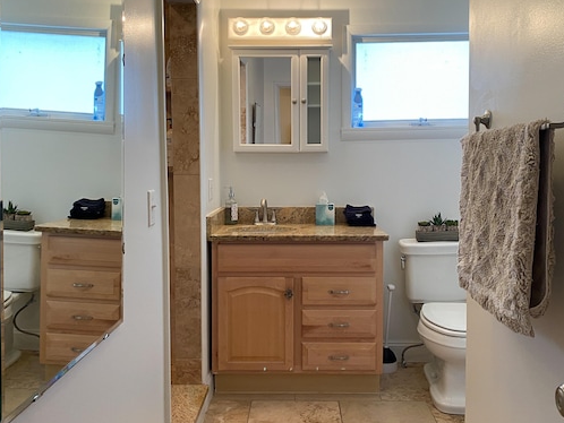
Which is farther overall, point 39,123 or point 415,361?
point 415,361

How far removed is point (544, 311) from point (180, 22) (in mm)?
2003

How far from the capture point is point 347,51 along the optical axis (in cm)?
274

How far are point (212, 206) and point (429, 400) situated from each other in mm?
1625

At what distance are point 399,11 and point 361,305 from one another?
1.84 metres

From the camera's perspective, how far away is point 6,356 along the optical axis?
0.69m

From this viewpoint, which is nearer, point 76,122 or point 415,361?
point 76,122

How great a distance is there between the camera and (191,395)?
2.22 meters

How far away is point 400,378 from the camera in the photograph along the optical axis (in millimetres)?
2644

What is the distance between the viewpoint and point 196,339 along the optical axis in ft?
7.46

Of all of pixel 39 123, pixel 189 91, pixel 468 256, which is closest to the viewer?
pixel 39 123

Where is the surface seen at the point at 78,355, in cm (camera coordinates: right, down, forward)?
(-42, 30, 93)

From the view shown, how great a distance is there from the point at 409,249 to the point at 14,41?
7.52 feet

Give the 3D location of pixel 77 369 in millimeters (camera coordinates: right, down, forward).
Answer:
(-431, 333, 953)

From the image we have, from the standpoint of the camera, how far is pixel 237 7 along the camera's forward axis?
2.73m

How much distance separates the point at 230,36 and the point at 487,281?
2.21 metres

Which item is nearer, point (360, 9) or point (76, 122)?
point (76, 122)

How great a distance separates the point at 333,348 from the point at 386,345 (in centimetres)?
64

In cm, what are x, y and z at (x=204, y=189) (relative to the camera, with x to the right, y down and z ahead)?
(-41, -12, 231)

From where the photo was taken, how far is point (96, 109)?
997mm

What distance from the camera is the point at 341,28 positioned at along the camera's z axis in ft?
8.95

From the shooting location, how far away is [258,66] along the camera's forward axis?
2723 mm

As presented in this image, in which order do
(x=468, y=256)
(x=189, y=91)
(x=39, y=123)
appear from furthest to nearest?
(x=189, y=91) → (x=468, y=256) → (x=39, y=123)
